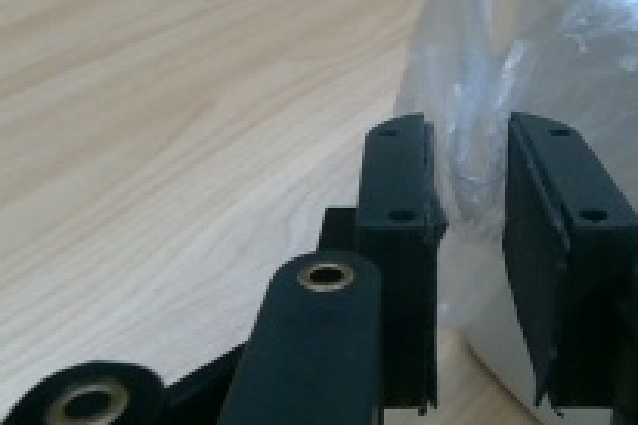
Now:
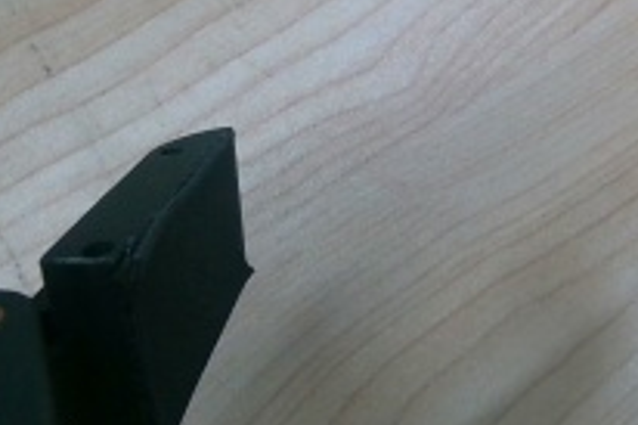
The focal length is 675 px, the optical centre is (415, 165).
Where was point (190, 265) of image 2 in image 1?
on the gripper
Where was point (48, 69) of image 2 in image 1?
out of view
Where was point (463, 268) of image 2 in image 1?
out of view
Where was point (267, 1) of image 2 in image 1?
out of view
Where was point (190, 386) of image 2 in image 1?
on the gripper
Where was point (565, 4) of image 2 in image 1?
out of view
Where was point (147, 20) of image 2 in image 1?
out of view
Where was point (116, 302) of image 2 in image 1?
on the gripper
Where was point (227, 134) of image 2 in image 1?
on the gripper
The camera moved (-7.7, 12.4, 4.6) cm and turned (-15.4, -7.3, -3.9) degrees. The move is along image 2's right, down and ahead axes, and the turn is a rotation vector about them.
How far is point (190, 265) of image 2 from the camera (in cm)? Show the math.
Match in image 1: it moves with the camera, so can't triangulate
Depth ≈ 8.3 cm
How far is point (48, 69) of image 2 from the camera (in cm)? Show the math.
Match in image 1: out of view, so can't triangulate
Depth ≈ 13.7 cm
